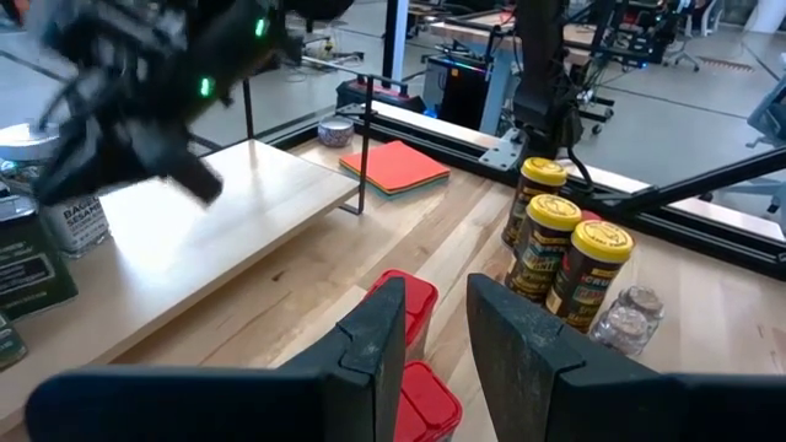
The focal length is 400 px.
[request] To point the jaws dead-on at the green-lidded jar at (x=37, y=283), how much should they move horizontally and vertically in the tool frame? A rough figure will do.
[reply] left by 28 cm, down by 8 cm
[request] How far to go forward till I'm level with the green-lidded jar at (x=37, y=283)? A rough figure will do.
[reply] 16 cm
